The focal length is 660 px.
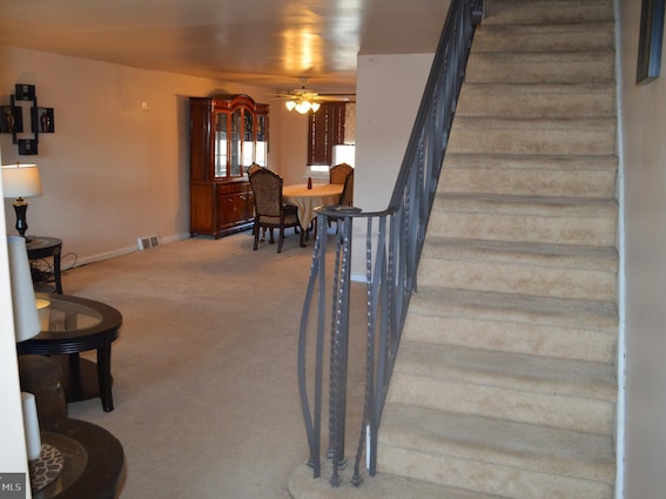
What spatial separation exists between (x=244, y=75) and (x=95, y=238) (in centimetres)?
289

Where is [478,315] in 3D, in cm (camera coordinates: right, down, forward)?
(61, 28, 278)

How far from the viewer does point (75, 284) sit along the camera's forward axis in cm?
603

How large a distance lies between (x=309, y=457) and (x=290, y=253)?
17.5ft

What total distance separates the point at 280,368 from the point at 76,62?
4254 millimetres

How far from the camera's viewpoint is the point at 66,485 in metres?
1.60

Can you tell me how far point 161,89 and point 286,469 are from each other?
20.5 feet

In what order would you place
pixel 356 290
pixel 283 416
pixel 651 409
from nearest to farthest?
pixel 651 409, pixel 283 416, pixel 356 290

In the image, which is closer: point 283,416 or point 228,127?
point 283,416

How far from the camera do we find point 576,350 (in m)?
2.70

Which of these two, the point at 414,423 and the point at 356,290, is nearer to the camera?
the point at 414,423

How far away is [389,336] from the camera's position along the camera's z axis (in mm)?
2714

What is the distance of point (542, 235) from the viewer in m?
3.11

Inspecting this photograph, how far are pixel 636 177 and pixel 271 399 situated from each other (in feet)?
6.92

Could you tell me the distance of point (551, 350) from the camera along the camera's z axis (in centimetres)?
273

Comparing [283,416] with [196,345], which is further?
[196,345]

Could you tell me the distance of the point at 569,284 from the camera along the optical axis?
2.90 metres

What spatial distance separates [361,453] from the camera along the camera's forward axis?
2467 millimetres

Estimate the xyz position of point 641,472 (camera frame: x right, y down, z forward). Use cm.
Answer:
(98, 70, 210)

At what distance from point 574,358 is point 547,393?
10.3 inches

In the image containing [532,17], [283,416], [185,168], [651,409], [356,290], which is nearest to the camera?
[651,409]

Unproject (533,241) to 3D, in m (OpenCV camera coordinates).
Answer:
(0.95, -0.04, 3.13)

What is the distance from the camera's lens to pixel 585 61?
3791mm
